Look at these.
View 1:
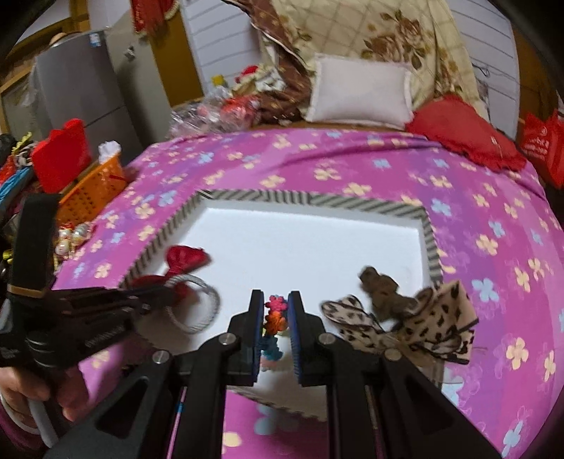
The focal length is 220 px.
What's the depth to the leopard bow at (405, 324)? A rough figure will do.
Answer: 0.11 m
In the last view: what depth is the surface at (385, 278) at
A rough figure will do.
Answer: 0.16 m
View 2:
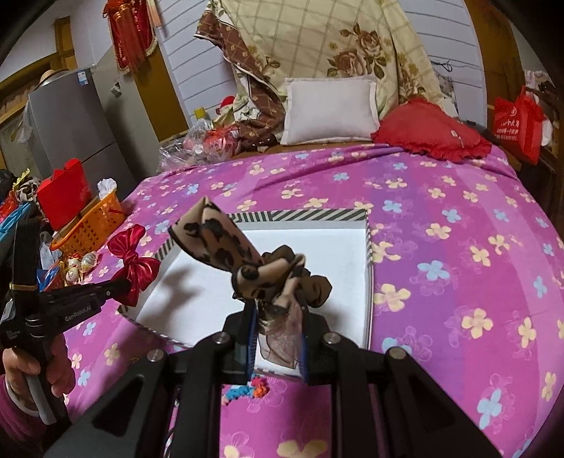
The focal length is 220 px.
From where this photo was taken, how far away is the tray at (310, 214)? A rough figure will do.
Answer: 0.31 m
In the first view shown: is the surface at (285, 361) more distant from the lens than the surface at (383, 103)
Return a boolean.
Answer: False
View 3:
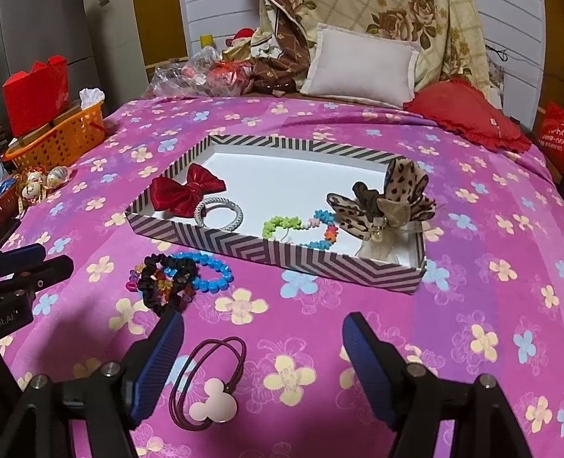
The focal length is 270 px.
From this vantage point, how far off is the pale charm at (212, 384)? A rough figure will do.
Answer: 0.17 m
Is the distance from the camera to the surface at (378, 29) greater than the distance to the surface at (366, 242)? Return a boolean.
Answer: True
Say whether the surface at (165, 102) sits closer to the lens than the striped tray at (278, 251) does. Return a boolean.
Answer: False
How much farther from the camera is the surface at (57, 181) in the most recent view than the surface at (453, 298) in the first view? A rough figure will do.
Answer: 0.34 m
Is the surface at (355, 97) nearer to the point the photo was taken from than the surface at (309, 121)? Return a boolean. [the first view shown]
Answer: True
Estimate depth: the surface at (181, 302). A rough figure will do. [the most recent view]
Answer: 0.23 m
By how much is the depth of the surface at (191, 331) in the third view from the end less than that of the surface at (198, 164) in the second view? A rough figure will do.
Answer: 0.69 m
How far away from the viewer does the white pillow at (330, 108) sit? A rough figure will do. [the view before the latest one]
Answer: 0.72 m
